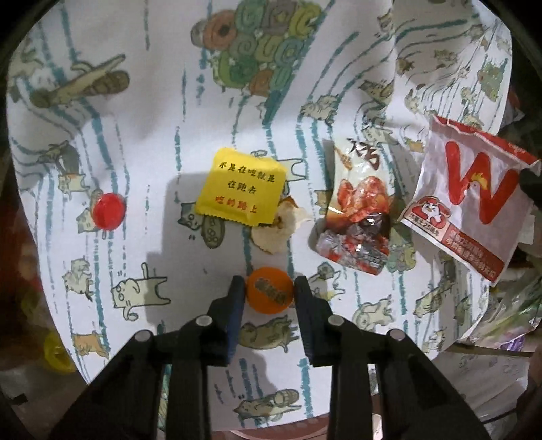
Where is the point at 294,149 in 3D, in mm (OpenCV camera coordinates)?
(22, -68, 170)

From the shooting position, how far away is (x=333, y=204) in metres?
0.16

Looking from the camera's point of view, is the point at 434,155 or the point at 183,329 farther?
the point at 434,155

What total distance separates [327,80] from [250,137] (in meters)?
0.08

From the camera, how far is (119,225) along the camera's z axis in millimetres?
133

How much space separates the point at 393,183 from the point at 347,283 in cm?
11.5

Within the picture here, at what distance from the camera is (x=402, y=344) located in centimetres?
5.6

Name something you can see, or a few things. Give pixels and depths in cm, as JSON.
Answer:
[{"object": "cat-print cloth", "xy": [142, 112], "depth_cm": 10.3}, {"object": "crumpled red snack wrapper", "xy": [358, 216], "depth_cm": 15.6}, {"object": "orange bottle cap", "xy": [269, 290], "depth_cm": 12.5}, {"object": "red cap", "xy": [109, 211], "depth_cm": 12.9}, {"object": "dried fruit slice", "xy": [274, 233], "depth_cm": 15.0}, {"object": "yellow sachet", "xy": [242, 191], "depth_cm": 14.7}]

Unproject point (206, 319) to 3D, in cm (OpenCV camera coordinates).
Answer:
(-2.6, 3.8, 7.8)

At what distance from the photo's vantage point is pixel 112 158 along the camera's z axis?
0.12m

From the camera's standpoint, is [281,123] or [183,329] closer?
[183,329]

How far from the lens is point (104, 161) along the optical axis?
11.7 centimetres

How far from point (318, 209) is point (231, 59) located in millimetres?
125

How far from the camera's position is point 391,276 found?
0.520ft

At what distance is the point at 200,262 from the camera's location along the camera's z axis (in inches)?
5.47

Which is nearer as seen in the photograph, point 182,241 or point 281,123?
point 182,241

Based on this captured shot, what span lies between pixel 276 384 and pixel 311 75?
228 millimetres

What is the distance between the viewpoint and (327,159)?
0.17m
